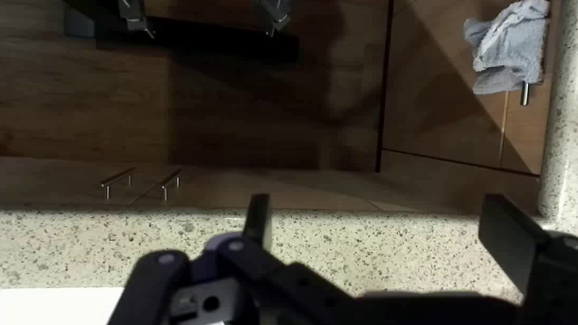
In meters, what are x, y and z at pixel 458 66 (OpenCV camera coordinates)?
(0.363, -0.206, 0.822)

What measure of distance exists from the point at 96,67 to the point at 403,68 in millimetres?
920

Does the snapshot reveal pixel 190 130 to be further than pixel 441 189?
Yes

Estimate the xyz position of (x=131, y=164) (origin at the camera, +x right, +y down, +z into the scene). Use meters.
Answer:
(-0.453, 0.005, 1.144)

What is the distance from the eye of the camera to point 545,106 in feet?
1.849

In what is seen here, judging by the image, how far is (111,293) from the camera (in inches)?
24.34

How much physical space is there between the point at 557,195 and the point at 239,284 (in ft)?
1.925

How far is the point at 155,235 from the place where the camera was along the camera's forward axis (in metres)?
0.461

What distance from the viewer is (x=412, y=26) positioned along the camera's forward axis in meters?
1.080

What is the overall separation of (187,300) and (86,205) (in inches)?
16.32

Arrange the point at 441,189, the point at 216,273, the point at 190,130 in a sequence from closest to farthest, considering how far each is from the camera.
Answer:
the point at 216,273, the point at 441,189, the point at 190,130

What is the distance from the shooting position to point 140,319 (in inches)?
3.39

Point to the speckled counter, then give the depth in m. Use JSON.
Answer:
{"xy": [389, 250], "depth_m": 0.508}

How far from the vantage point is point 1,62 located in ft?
3.886

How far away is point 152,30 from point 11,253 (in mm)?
881

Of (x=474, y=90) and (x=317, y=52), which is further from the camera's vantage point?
(x=317, y=52)

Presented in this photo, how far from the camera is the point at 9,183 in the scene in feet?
2.149

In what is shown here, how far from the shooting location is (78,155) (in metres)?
1.230
